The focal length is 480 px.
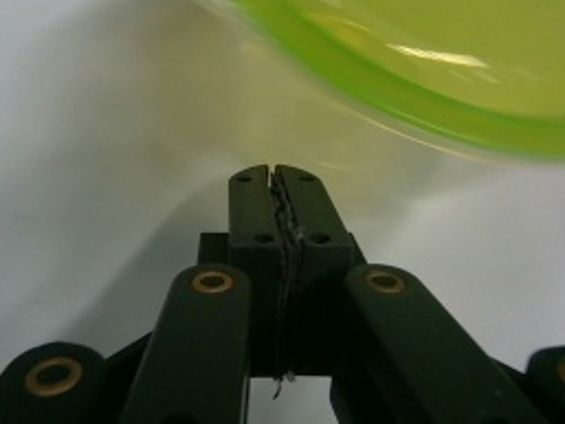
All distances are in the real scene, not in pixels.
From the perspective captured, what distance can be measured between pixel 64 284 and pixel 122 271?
0.043 feet

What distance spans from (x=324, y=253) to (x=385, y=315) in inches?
0.60

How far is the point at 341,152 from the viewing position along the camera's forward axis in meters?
0.142

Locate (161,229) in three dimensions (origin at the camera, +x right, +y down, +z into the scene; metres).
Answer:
(-0.030, 0.004, 0.117)

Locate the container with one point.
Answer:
(464,36)

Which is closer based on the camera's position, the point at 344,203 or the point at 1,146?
the point at 1,146

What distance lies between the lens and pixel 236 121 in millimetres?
136

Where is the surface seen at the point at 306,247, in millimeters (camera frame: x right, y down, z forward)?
(4, 6, 78)

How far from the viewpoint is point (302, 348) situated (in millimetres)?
82

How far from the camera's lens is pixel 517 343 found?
134 millimetres

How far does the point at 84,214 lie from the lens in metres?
0.113

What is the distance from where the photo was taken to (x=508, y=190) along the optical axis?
15.4cm

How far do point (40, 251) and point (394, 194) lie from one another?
0.315 ft

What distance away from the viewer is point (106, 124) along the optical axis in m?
0.124

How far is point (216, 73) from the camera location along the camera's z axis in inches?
5.53

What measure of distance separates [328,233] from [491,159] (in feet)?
0.316

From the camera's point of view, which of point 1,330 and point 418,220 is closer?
point 1,330

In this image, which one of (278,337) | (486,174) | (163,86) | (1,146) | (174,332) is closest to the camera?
(174,332)
